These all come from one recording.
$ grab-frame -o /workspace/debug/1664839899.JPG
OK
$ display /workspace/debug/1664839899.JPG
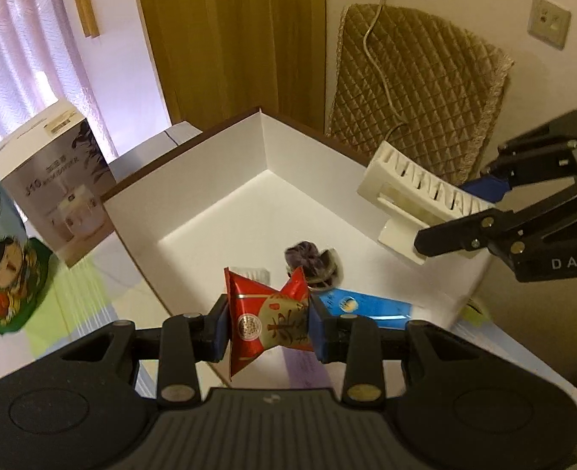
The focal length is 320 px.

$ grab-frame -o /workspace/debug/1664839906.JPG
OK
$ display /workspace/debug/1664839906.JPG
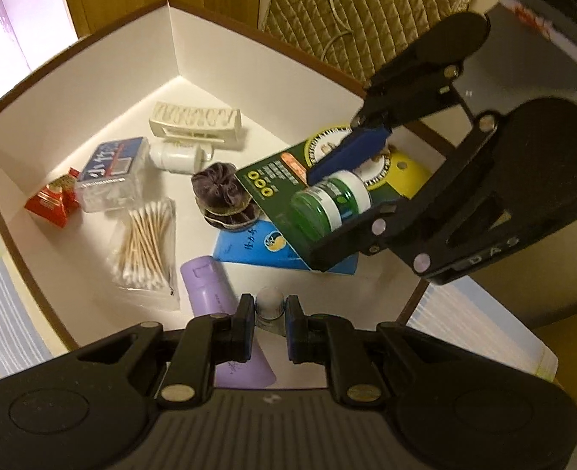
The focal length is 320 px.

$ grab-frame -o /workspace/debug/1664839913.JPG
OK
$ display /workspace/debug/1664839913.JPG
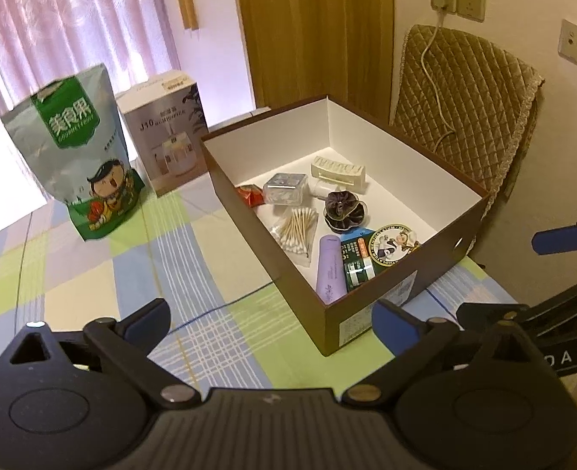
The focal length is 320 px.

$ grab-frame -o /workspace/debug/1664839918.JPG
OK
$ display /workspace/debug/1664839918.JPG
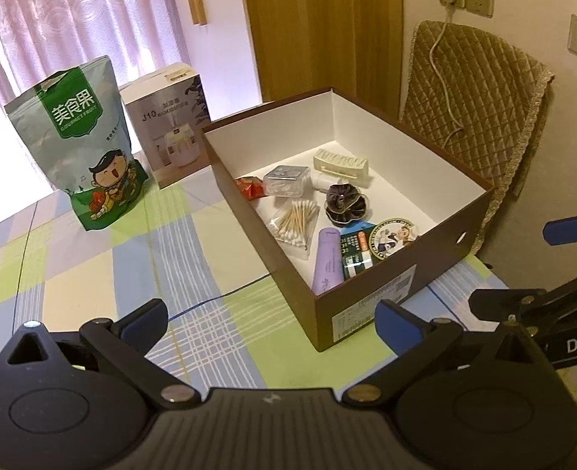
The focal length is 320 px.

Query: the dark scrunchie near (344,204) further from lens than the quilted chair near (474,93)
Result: no
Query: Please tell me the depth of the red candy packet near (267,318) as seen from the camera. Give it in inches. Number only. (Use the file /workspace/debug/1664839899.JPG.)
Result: 5.3
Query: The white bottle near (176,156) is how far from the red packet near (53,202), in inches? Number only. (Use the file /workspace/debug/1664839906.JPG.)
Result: 4.8
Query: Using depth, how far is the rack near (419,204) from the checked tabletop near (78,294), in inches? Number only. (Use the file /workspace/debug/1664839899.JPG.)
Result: 15.9
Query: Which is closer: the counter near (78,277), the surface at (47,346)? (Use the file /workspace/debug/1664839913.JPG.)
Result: surface at (47,346)
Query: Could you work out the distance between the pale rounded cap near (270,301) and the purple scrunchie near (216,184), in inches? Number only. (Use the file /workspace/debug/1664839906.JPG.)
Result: 5.3
